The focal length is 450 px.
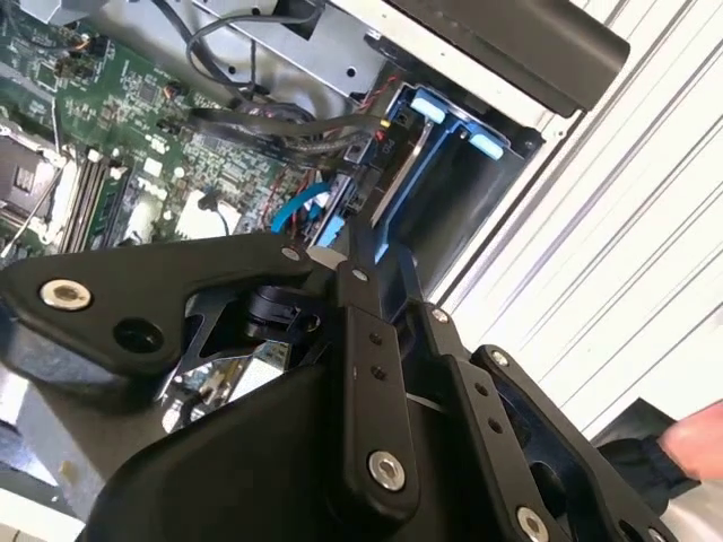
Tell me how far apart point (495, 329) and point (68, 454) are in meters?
0.400

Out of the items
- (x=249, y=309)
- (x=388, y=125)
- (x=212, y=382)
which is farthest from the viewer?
(x=212, y=382)

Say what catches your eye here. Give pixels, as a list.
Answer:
- blue wire (301,204)

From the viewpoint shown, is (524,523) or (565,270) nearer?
(524,523)

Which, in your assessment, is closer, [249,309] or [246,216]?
[249,309]

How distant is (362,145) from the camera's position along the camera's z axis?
22.6 centimetres

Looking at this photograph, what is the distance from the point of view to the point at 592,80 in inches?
7.10

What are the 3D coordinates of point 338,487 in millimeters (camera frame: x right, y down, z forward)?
(-3, 31, 62)

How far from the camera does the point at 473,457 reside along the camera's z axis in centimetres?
7.7

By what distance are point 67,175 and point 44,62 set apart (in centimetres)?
8.7

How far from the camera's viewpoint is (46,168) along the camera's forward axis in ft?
1.231

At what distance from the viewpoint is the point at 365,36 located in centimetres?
21.6

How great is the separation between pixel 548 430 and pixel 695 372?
0.552 m

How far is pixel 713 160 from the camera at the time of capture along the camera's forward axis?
342mm

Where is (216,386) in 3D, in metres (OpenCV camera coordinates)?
(-0.140, 0.115, 0.434)

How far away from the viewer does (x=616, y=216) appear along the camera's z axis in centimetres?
36.7

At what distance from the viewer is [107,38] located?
33.3cm

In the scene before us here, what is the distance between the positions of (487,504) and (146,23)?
0.394 meters
